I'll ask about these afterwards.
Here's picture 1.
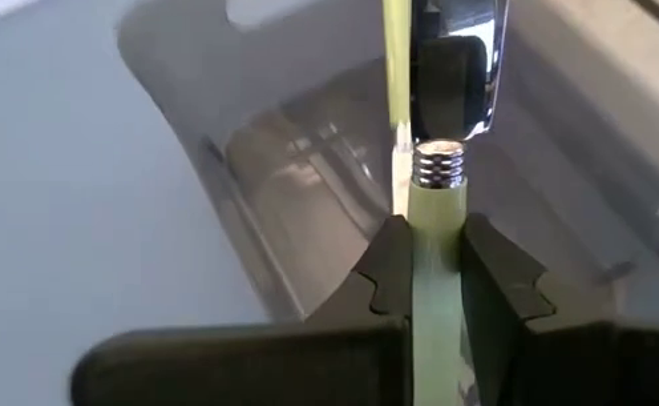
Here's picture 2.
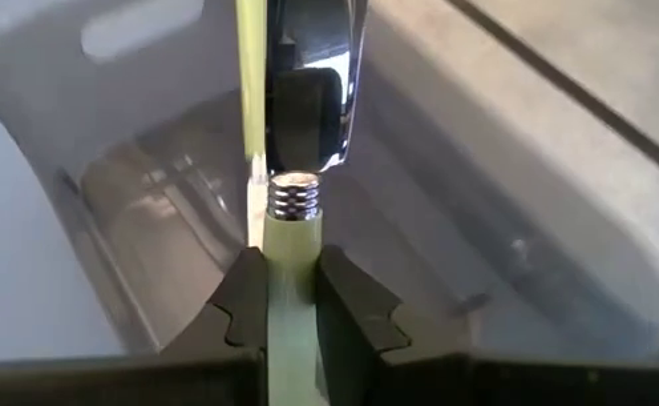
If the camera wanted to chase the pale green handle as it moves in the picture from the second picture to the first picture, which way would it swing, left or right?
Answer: right
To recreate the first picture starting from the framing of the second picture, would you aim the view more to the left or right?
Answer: left
